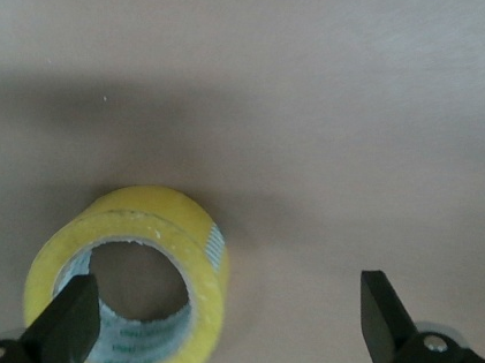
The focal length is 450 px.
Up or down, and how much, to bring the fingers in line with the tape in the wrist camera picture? down by 0.083 metres
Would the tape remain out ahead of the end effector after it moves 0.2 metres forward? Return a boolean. false
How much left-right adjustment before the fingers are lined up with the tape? left by 0.051 metres
